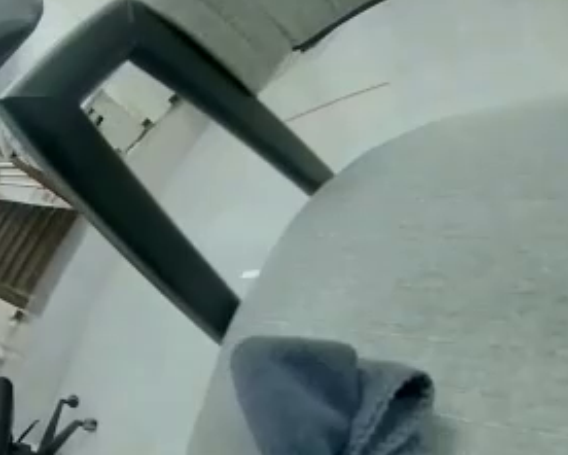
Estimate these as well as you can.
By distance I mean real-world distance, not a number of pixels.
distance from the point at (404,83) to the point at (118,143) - 11.5 ft
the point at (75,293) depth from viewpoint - 6.3 ft
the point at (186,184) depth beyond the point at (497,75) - 4.0 ft
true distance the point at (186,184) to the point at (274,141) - 6.9 ft
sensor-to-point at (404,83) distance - 4.4 ft
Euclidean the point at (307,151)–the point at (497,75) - 3.9 ft
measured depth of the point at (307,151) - 1.0 ft
